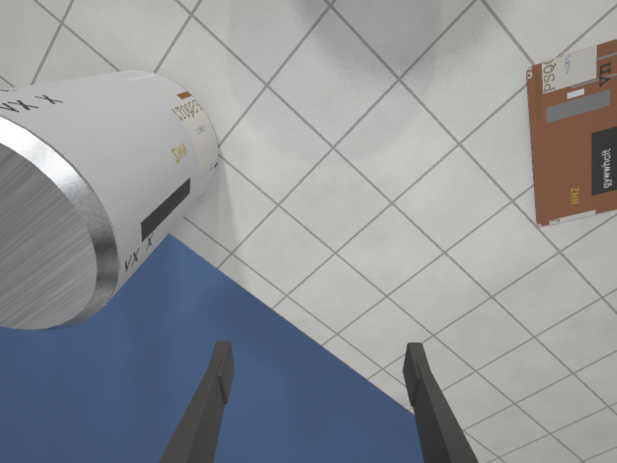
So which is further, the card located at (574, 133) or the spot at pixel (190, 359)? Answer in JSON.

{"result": "spot at pixel (190, 359)"}

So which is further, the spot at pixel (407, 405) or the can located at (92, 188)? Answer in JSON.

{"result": "spot at pixel (407, 405)"}

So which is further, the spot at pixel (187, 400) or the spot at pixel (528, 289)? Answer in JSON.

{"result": "spot at pixel (187, 400)"}

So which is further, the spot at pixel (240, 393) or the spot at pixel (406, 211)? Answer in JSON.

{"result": "spot at pixel (240, 393)"}

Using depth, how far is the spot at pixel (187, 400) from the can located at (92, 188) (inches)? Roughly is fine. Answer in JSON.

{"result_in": 52}

